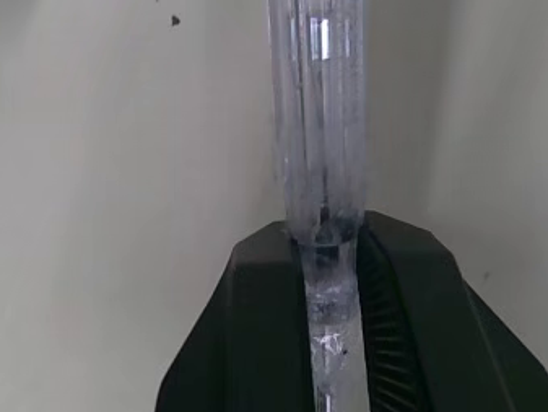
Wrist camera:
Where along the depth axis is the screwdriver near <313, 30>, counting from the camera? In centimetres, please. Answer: 8.1 cm
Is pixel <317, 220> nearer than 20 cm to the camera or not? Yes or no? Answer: yes
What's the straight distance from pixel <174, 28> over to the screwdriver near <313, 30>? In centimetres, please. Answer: 3.7 cm
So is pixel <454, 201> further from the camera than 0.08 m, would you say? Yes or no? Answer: yes
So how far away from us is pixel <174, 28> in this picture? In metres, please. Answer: 0.110 m
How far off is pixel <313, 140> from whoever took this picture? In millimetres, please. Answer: 87 mm
